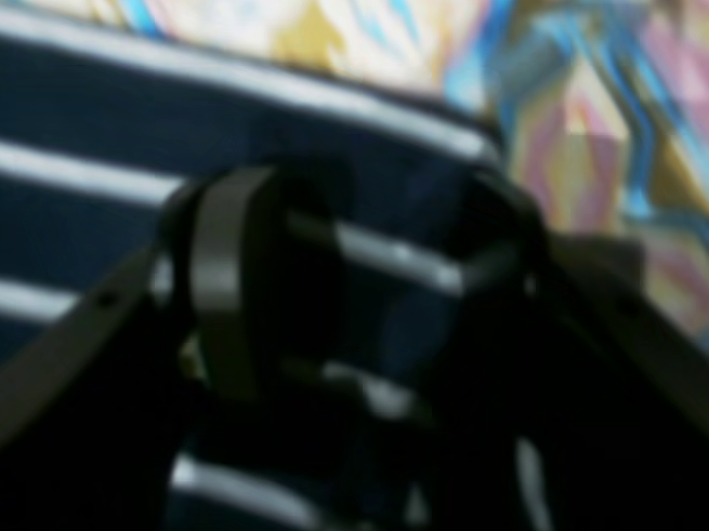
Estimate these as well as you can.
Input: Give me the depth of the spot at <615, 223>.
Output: 13 centimeters.
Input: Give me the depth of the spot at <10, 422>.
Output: 6 centimeters.
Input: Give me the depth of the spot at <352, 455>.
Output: 12 centimeters.
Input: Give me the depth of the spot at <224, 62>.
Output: 12 centimeters.
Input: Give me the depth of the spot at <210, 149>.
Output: 12 centimeters.
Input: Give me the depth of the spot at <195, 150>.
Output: 12 centimeters.
